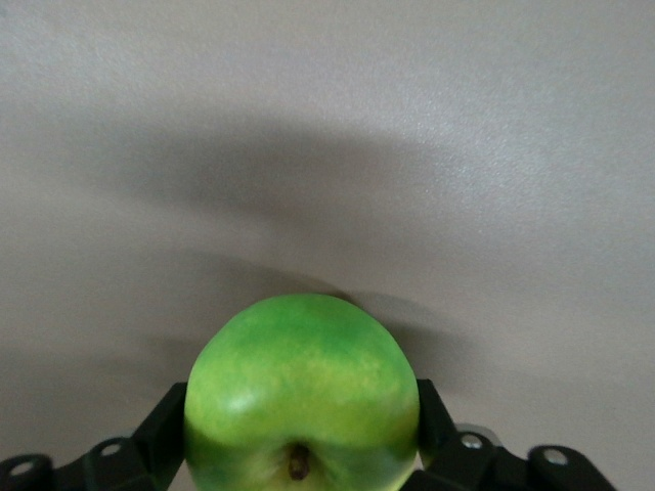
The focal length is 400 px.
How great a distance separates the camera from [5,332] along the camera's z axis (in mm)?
184

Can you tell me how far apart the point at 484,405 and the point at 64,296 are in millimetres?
193

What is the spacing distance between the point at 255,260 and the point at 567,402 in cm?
14.6

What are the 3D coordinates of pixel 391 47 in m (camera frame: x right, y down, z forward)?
(0.022, -0.072, 0.143)

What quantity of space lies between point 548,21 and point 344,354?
0.436 feet

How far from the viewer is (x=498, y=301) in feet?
0.527

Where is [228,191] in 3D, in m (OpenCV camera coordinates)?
(-0.041, -0.022, 0.160)

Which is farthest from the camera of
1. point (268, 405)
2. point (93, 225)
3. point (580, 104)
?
point (93, 225)

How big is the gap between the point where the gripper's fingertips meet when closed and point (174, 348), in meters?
0.063

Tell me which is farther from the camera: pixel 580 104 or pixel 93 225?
pixel 93 225

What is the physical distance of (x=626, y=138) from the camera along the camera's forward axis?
143 millimetres

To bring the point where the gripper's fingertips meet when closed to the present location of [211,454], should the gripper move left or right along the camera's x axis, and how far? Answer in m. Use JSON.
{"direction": "left", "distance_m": 0.024}

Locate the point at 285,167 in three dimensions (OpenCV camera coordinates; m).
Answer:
(-0.018, -0.031, 0.156)

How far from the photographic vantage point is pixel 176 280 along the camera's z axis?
0.171 meters

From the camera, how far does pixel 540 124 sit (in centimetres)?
14.4

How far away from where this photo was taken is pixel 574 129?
0.143 metres

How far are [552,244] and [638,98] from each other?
5.8 cm

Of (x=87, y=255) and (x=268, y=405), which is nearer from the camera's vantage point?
(x=268, y=405)

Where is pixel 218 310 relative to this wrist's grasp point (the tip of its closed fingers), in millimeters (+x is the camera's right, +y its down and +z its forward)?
(-38, -32, 8)

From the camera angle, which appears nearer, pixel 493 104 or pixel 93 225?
pixel 493 104

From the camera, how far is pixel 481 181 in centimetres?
15.1

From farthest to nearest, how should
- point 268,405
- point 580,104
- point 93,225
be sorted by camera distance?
1. point 93,225
2. point 580,104
3. point 268,405

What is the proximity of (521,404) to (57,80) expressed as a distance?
234mm

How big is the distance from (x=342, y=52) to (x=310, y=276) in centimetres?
8.7

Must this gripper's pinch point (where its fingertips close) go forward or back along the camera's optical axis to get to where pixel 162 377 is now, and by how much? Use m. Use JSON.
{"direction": "forward", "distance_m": 0.019}

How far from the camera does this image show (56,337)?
0.599ft

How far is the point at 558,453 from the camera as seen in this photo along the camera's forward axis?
9.8 centimetres
